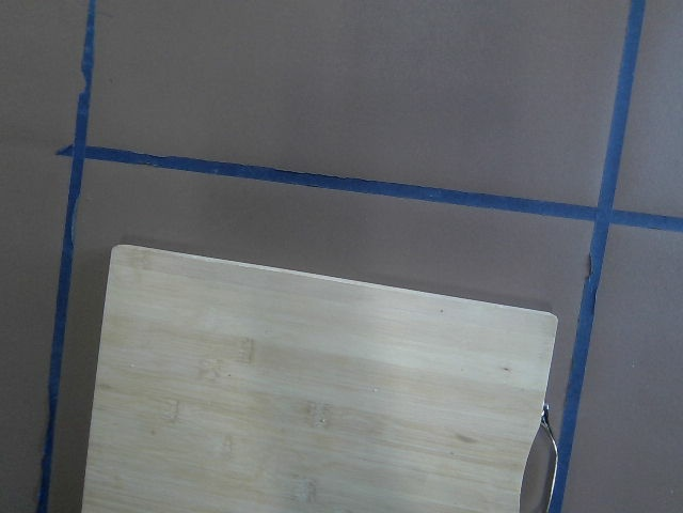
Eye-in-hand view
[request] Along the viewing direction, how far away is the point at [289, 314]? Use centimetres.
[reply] Its depth is about 37.2 cm.
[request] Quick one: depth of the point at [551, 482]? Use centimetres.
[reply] I'd say 36.9 cm.
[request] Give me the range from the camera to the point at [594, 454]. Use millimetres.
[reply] Somewhere near 366 mm.
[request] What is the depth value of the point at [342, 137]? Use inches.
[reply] Depth: 14.8 in.
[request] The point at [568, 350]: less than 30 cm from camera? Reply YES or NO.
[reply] NO
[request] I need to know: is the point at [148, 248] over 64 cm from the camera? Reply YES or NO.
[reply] NO
